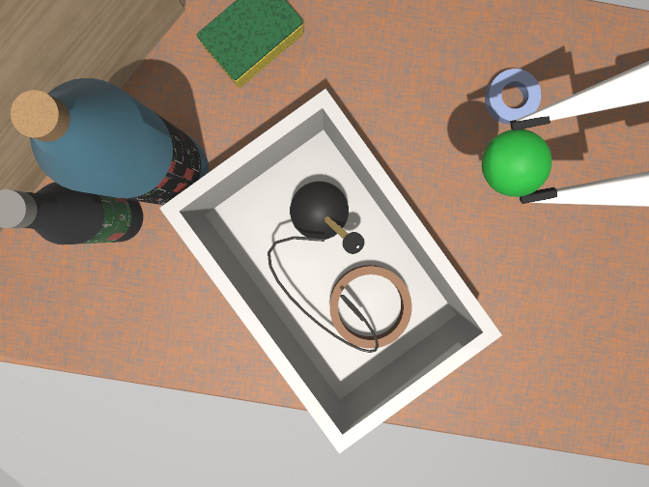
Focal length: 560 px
Input: please estimate depth for the spot at (100, 188)
[1] 0.864 m [2] 0.438 m
Output: [2]
Input: please estimate depth for the spot at (281, 409)
[1] 7.927 m [2] 1.452 m [3] 2.557 m [4] 4.502 m
Output: [2]
Input: please estimate depth for the bottle seen at (67, 214)
[1] 1.069 m [2] 0.504 m [3] 0.112 m [4] 0.238 m
Output: [2]
Input: please estimate depth for the sponge seen at (250, 36)
[1] 1.308 m [2] 0.630 m [3] 2.715 m
Output: [2]
Input: please estimate depth for the ball seen at (517, 162)
[1] 0.144 m [2] 0.252 m [3] 0.082 m [4] 0.441 m
Output: [4]
Input: please estimate depth for the spot at (87, 6)
[1] 0.234 m [2] 0.514 m
Output: [2]
